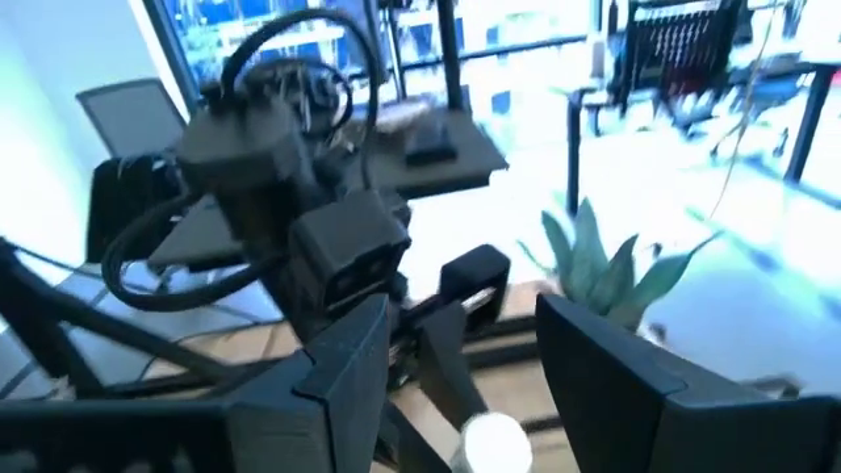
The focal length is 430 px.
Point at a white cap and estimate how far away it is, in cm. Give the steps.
Location: (494, 448)
Endpoints: (461, 442), (528, 442)
Apparent size = 528 − 461 = 67 px
Real size ≈ 2.7 cm
Depth = focal length × real size ÷ apparent size = 430 × 2.7 ÷ 67 = 17.3 cm
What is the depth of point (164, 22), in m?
2.95
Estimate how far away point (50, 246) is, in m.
2.66
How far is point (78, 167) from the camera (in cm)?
282.6
